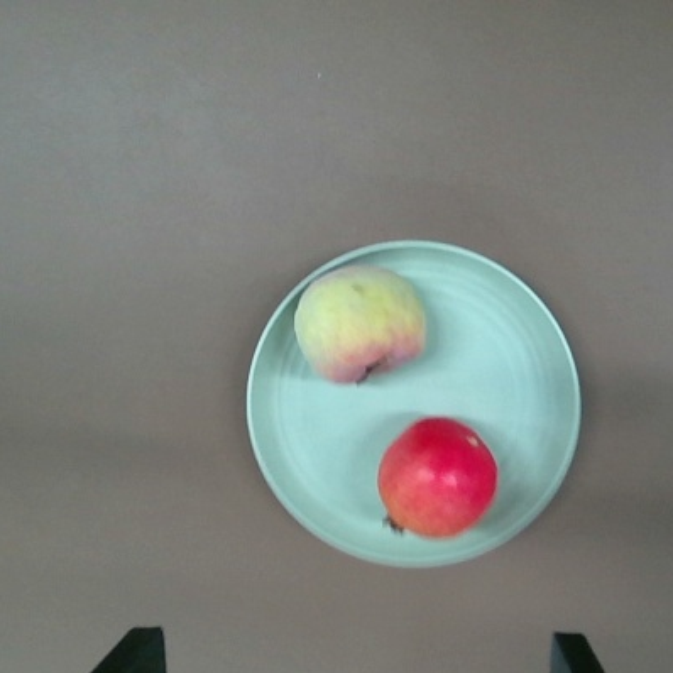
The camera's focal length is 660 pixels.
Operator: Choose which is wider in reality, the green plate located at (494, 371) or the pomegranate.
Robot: the green plate
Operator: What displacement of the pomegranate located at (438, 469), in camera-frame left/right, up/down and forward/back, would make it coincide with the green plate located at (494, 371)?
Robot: right: 41 mm, up: 63 mm, forward: 55 mm
